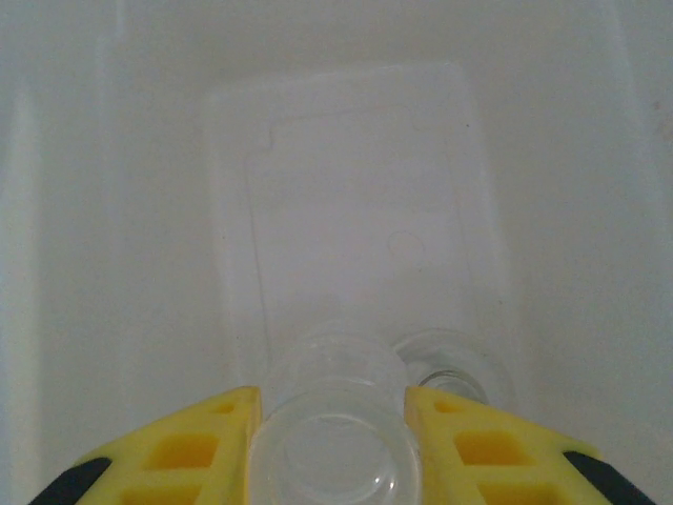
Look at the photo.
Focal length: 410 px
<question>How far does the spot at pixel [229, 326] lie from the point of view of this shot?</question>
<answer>Around 261 millimeters.</answer>
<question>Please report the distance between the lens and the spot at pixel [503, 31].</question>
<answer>Around 235 millimeters.</answer>
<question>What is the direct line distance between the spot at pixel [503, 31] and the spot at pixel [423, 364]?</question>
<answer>Around 194 millimeters.</answer>
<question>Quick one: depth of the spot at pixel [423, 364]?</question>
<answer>Around 212 millimeters.</answer>
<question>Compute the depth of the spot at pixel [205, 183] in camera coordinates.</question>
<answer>Around 270 millimeters.</answer>
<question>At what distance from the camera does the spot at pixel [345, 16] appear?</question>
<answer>Around 238 millimeters.</answer>
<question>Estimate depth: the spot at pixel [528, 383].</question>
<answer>Around 264 millimeters.</answer>
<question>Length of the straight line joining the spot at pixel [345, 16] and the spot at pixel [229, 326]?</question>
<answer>Around 199 millimeters.</answer>
